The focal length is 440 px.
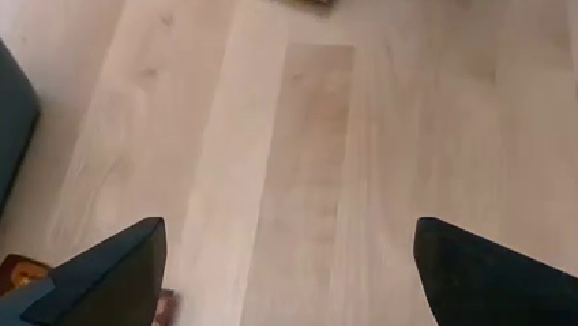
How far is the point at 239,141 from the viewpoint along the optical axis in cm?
29.6

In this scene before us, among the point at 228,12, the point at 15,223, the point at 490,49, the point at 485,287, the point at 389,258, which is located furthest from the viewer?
the point at 228,12

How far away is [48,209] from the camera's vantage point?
0.934 ft

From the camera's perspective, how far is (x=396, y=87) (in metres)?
0.304

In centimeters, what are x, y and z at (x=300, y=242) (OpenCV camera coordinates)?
(0.6, 4.7, 26.6)

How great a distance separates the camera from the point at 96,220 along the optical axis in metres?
0.280

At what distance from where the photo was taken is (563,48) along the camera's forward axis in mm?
307

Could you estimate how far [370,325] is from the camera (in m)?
0.245

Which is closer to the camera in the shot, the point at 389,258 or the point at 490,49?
the point at 389,258

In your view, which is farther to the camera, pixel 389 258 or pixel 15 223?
pixel 15 223

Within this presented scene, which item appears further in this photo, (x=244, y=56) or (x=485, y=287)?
(x=244, y=56)

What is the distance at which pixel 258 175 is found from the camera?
0.285m

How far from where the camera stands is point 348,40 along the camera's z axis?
0.322 meters

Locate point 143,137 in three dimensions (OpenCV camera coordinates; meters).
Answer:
(-0.102, -0.018, 0.303)

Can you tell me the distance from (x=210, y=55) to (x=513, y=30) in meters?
0.211

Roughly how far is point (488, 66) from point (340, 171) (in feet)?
0.406

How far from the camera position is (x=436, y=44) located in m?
0.316

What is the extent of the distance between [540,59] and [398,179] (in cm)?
12.8

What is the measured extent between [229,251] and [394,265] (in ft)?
0.317

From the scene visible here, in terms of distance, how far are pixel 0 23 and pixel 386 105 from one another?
12.84 inches

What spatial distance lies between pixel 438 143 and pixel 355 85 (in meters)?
0.067

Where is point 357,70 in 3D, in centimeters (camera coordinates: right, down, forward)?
(4.7, -6.4, 31.2)

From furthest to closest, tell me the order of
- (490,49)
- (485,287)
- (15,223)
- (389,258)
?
(490,49), (15,223), (389,258), (485,287)
